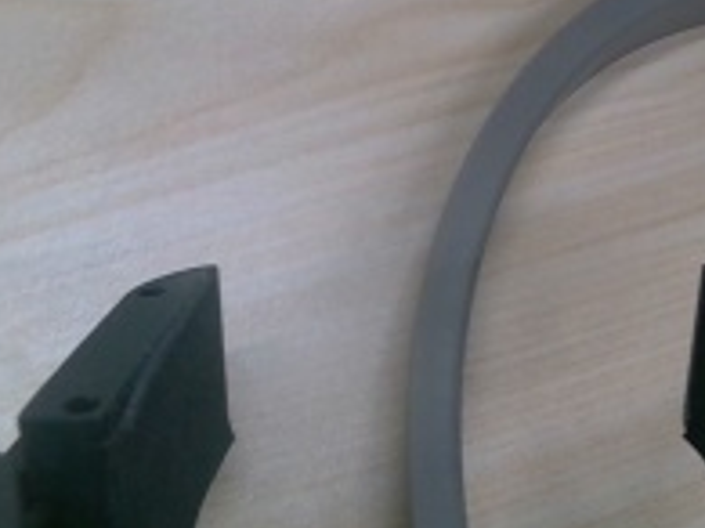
So how much further back is the surface at [280, 341] than the surface at [146, 298], then (inches)? Just the number.
1.4
From this vantage point, how far off is the surface at [197, 12] (inches)? Just the number.
5.5
depth from camera for the surface at [287, 363]
(in inches) Just the number.
4.9
What's the depth to the surface at [377, 103] (inches)? Just the number.
5.6
How far off is the surface at [594, 273] from whoever took this picture (inches)? Just the number.
5.5
Estimate the camera's range to the surface at [338, 45]. (in inches) Just the number.
5.7
Based on this photo, what's the distance between the surface at [594, 273] and the surface at [338, 45] (inches)? Just the number.
2.5
What's the spatial distance between the surface at [197, 12] and the surface at [146, 298] (inches)? Just the number.
2.8
